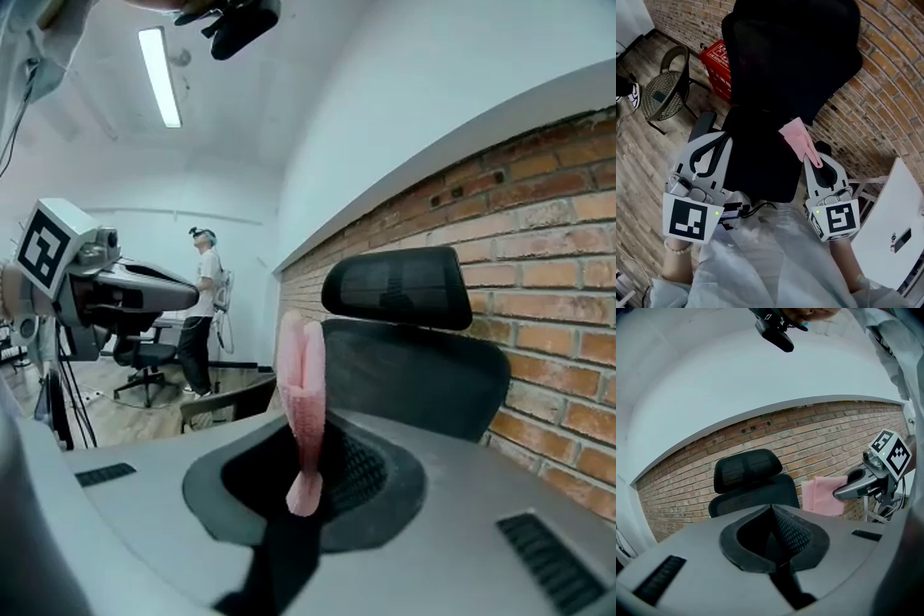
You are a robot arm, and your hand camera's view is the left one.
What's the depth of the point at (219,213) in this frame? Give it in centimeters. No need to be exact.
roughly 265cm

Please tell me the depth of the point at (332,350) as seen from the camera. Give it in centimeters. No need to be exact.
roughly 61cm

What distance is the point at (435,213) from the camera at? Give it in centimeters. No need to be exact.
roughly 47cm

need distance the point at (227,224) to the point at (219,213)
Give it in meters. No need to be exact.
roughly 0.23m

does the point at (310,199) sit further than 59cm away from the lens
yes

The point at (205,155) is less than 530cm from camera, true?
yes

